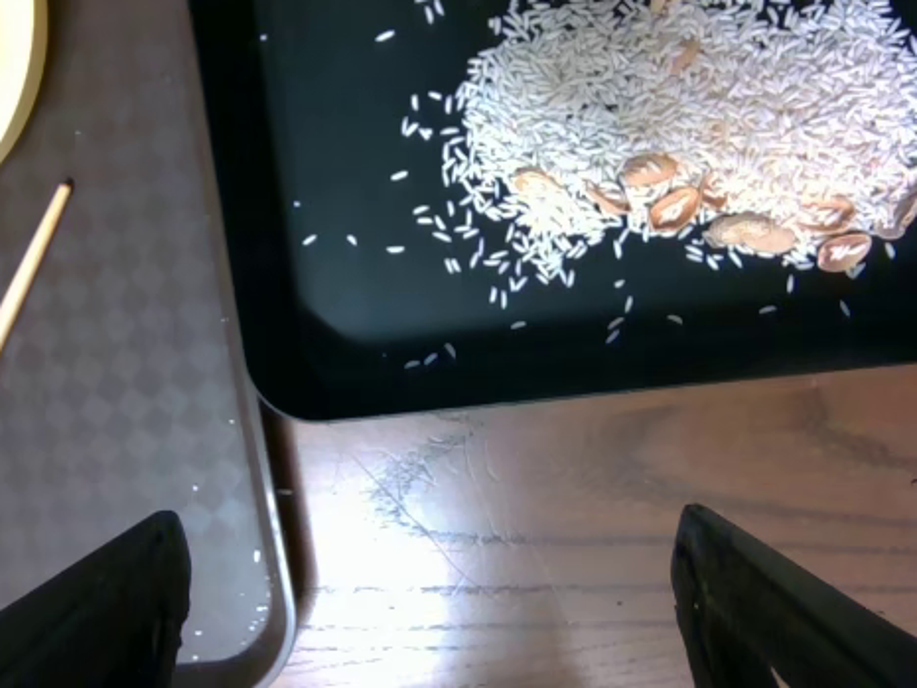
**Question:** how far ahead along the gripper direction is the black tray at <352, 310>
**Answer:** It's 6.5 inches.

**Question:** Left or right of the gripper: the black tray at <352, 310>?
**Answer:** The answer is left.

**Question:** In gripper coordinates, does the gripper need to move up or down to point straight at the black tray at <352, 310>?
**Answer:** It's down in the gripper's frame.

